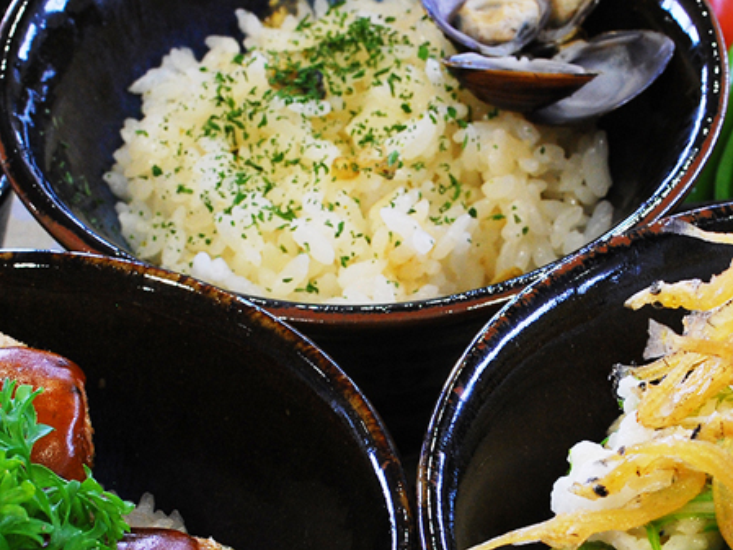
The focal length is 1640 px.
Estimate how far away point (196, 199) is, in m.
0.297
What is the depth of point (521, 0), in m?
0.319
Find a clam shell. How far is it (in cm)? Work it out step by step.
Location: (518, 80)
Edges: (454, 74), (588, 82)
Span in the image = √((588 - 454)² + (82 - 74)²) = 134 px
Actual span ≈ 2.5 cm
Distance = focal length · actual span / span in the image = 1640 · 2.5 / 134 = 30.6 cm
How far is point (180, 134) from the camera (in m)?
0.308
